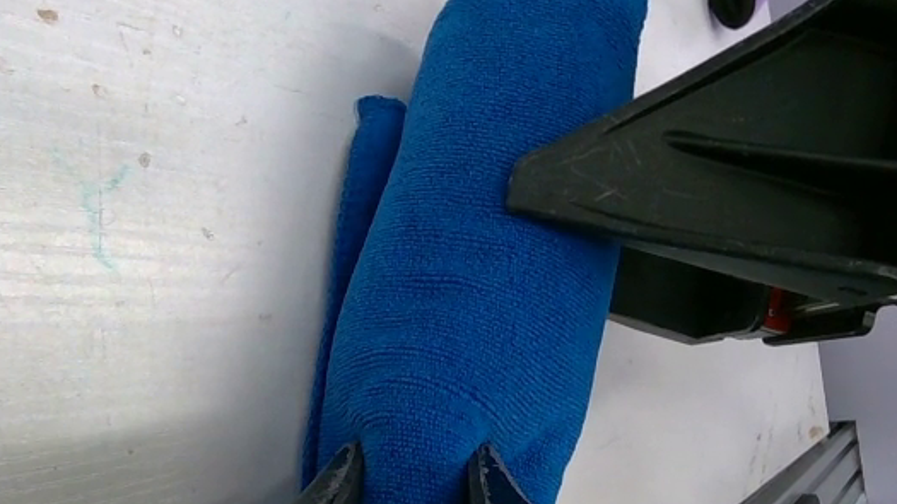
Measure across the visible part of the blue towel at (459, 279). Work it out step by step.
Actual size ~ 7.4 cm
Edge pixels: (332, 260), (609, 302)
Size in pixels = sqrt((609 - 332)**2 + (302 - 260)**2) = 280 px
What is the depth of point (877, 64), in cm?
14.3
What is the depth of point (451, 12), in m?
0.171
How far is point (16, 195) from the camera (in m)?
0.125
